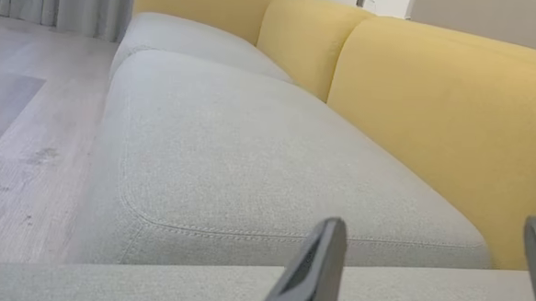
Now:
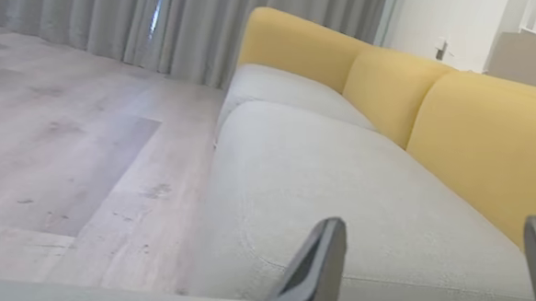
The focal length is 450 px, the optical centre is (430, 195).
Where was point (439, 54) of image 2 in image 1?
[359, 0]
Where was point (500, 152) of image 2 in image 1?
[421, 99]
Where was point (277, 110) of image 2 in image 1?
[175, 60]
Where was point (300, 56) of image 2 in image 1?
[205, 3]
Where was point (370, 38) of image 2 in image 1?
out of view
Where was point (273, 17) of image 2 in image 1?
out of view
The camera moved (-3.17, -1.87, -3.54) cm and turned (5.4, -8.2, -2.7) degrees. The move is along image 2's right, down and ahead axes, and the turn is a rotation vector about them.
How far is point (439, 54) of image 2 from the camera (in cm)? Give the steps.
Same point in image 1: (359, 0)
Lens distortion: small
Corrected for the turn = (359, 0) rotated by (-5.4, 8.2, 2.7) degrees = (433, 49)
Shift in x = 433 - 439 = -6 px, too small to triangulate
Estimated depth: about 237.1 cm
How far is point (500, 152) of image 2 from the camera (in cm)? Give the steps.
Same point in image 1: (421, 99)
Lens distortion: small
Corrected for the turn = (421, 99) rotated by (-5.4, 8.2, 2.7) degrees = (489, 143)
Shift in x = 489 - 500 = -11 px
Pixels from centre = 489 - 430 = 59 px
Depth = (focal length * move right - pixels from centre * move ahead) / shift = (450 * (-3.17) - 59 * (-3.54)) / (-11) = (-1426.5 - (-208.86)) / (-11) = -1217.64 / (-11) = 110.7 cm
